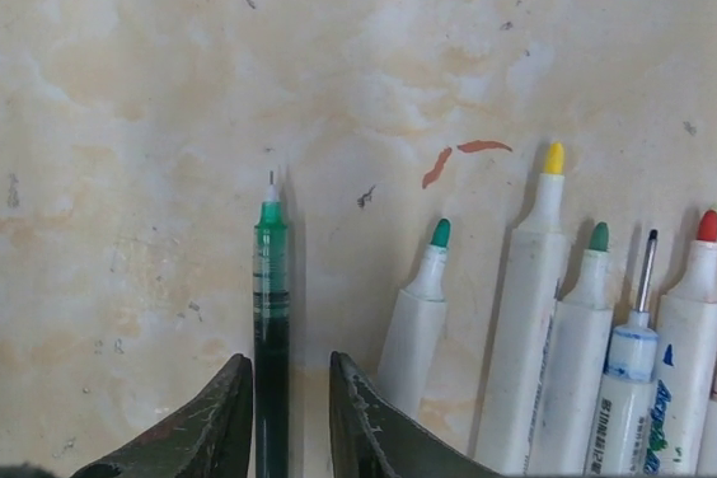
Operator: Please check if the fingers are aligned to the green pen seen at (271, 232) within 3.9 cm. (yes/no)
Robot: Yes.
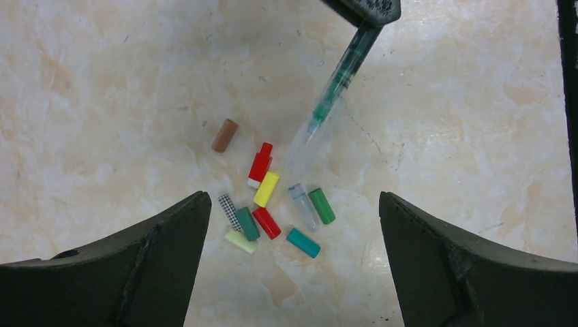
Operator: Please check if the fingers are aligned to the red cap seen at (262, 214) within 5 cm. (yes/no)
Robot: No.
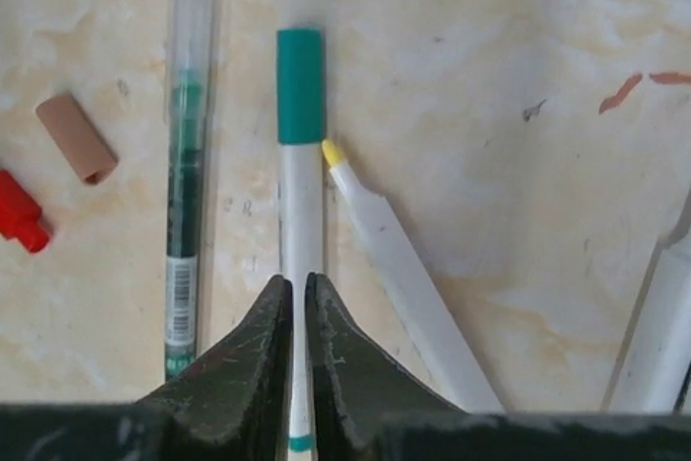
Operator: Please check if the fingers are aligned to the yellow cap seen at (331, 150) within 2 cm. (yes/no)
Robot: Yes.
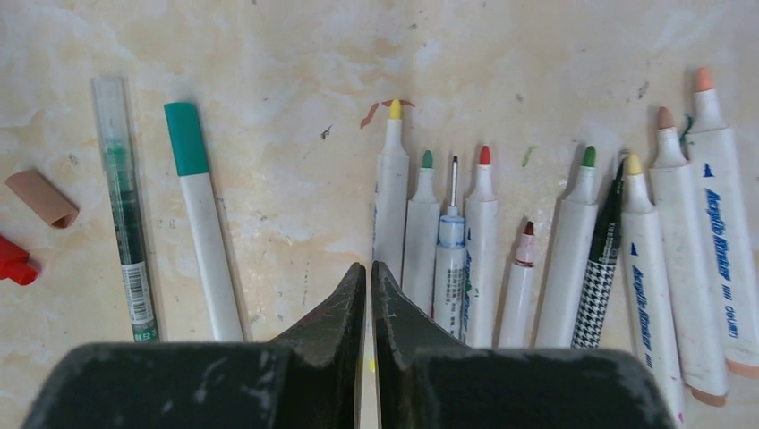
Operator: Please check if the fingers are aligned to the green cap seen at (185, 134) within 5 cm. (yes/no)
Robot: No.
